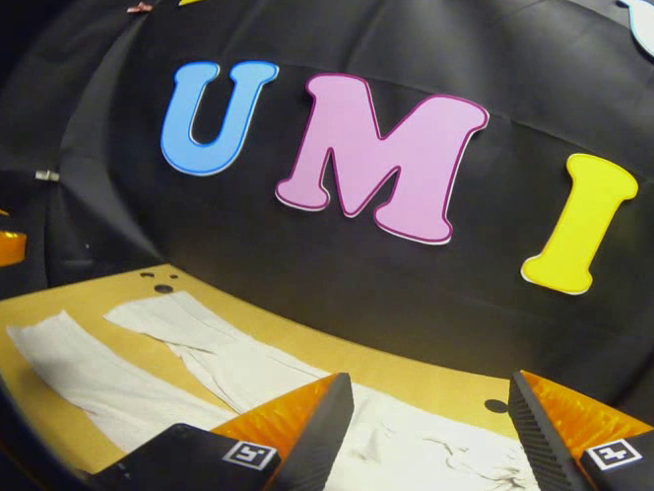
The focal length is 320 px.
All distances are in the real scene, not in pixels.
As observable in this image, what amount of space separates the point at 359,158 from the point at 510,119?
0.292 m

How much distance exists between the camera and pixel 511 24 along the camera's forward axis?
390 mm

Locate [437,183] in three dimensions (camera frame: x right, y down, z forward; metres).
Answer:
(0.193, -0.126, 0.529)

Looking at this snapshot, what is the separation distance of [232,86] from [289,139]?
226 mm

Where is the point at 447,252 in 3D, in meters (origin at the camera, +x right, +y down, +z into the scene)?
(0.223, 0.016, 0.557)

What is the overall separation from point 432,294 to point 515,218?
233mm

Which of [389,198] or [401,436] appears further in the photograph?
[389,198]

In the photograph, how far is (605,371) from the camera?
471 mm

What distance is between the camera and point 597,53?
13.08 inches

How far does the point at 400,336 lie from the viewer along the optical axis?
0.648 meters

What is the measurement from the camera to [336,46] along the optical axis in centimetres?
53.1

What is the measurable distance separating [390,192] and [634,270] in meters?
0.536

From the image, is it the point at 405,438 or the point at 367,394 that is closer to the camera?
the point at 405,438

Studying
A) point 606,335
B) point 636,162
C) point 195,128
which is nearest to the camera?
point 636,162

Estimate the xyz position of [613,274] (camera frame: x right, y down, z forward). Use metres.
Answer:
(0.544, 0.070, 0.426)

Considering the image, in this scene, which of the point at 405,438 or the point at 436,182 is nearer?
the point at 405,438

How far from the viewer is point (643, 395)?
0.358 meters

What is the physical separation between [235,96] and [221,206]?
285 millimetres

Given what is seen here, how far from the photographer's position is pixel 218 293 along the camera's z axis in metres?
0.787

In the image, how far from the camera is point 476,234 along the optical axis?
0.526 meters

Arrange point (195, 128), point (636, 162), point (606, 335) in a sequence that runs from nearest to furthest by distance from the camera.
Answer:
point (636, 162) → point (606, 335) → point (195, 128)

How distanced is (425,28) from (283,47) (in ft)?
1.005

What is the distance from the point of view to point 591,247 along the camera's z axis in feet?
1.429
